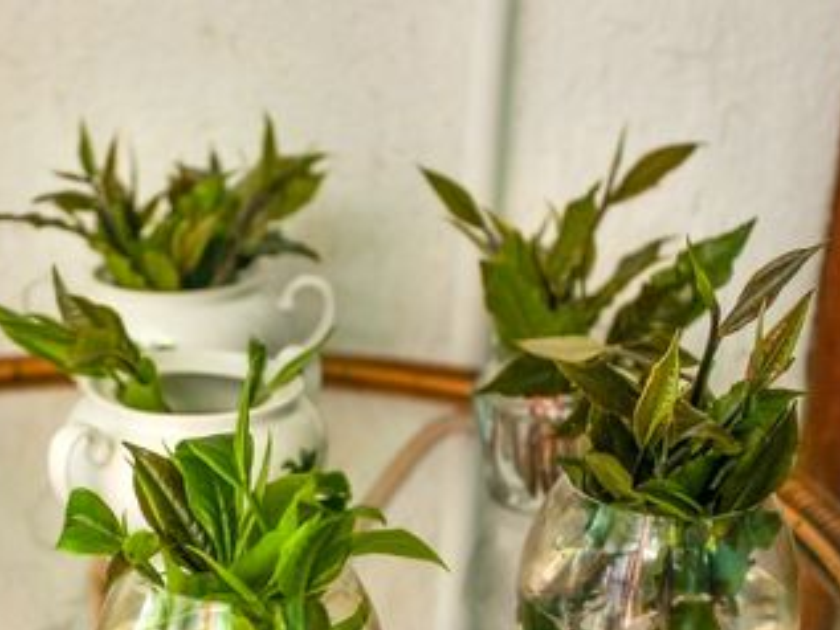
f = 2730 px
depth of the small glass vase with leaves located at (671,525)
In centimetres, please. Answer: 96.2
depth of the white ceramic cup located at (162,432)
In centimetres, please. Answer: 108.4
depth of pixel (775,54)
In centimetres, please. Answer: 127.3
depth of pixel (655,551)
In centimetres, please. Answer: 96.5
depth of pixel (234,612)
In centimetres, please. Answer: 91.0
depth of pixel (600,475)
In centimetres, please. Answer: 96.7
